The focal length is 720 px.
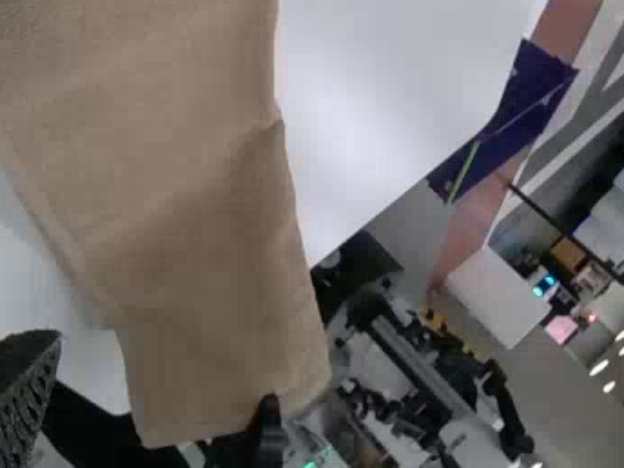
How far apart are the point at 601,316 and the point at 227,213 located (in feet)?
31.498

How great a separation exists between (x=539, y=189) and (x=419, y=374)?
4054 mm

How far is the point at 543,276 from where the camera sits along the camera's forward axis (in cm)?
885.0

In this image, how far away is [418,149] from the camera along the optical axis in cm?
83.7

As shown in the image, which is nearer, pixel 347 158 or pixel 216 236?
pixel 216 236

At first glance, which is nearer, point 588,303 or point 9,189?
point 9,189

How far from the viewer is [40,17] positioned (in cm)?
31.1

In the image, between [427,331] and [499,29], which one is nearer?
[499,29]

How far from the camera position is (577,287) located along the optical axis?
8967 millimetres

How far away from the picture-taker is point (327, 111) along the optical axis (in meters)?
0.601

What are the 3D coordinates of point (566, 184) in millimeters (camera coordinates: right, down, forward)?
(2796, -548, 7677)

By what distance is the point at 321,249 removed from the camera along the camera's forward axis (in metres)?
0.868

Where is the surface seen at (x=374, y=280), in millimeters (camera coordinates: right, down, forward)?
(295, 209, 3372)

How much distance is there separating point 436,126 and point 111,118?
50.2 centimetres

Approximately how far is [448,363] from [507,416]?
0.339 m

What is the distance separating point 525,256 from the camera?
8855 mm

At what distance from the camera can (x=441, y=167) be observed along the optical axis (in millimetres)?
2349

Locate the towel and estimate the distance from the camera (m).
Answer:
(156, 120), 0.409 m
